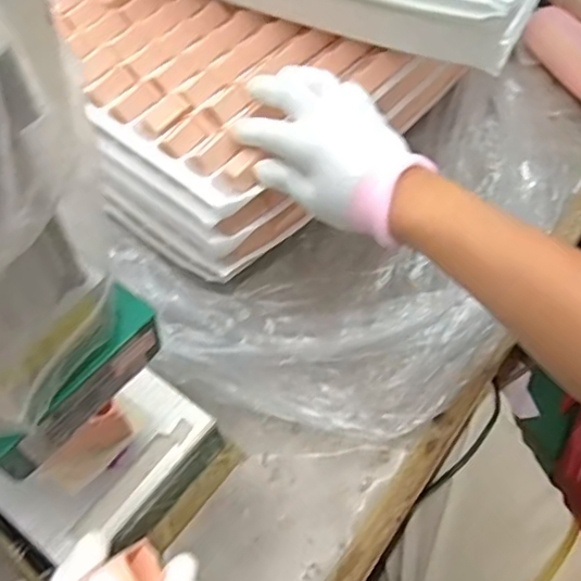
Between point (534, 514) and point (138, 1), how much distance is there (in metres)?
0.56

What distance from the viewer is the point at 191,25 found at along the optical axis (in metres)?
0.55

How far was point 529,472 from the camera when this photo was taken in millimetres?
566

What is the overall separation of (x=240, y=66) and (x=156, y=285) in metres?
0.19

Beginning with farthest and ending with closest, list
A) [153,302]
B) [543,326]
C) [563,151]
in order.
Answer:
[563,151] → [153,302] → [543,326]

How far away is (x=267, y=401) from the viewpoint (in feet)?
1.57

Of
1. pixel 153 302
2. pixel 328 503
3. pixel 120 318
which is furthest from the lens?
pixel 153 302

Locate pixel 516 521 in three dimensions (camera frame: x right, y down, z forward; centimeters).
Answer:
(18.6, 19.0, 52.8)

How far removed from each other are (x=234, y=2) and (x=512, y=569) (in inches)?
20.39

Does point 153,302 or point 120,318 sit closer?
point 120,318

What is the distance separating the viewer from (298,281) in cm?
55.6

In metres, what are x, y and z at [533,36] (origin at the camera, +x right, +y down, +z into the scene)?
(0.270, -0.283, 0.699)

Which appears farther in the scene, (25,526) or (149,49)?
(149,49)

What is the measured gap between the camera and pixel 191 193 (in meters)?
0.46

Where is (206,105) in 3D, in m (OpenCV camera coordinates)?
(-0.064, -0.142, 0.496)

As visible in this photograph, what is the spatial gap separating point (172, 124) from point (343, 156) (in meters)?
0.16

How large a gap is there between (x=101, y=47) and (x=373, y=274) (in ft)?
0.96

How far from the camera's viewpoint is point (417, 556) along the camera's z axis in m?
0.54

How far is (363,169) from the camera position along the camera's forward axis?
407mm

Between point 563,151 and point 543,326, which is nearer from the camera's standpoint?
point 543,326

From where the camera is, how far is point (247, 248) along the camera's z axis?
540 millimetres

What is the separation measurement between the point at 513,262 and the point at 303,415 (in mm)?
185

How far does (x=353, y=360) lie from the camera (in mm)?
510
